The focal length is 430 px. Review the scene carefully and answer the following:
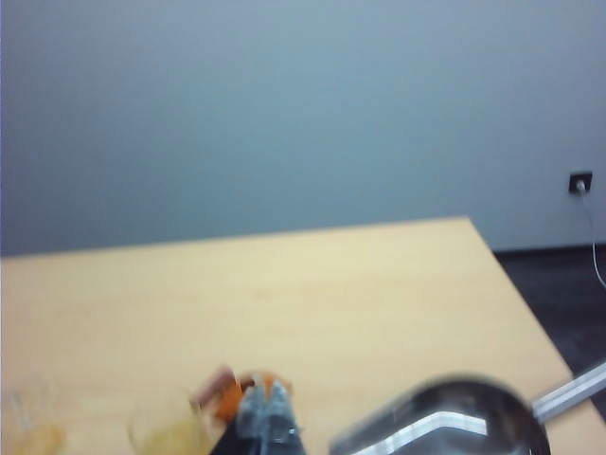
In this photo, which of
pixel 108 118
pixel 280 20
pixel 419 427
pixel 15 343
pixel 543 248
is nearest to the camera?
pixel 419 427

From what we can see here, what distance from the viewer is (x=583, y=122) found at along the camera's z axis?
5.676ft

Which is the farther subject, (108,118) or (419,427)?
(108,118)

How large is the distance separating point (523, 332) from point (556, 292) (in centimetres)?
152.4

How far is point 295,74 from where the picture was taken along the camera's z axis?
5.327 ft

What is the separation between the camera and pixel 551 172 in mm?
1819

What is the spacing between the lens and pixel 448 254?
656mm

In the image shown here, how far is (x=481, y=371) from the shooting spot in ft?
1.45

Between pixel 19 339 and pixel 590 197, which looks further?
pixel 590 197

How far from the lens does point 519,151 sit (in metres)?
1.78

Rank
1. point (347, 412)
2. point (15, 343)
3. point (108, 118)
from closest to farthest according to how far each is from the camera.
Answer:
point (347, 412) → point (15, 343) → point (108, 118)

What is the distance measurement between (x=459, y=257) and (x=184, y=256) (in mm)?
458

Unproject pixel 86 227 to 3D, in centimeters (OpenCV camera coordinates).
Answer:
(-100.0, 0.4, 195.2)

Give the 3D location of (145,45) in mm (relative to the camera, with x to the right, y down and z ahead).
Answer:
(-605, -668, 1606)

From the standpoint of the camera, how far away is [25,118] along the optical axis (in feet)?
5.75

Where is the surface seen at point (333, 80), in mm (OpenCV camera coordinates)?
(96, -552, 1633)

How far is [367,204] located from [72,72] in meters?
1.28

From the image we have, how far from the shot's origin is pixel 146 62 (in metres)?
1.63

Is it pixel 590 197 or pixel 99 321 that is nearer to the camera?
pixel 99 321

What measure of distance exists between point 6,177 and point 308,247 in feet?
5.80

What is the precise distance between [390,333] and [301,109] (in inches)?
51.43

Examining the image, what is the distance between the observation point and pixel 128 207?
188.7 centimetres

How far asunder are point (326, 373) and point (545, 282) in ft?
5.64
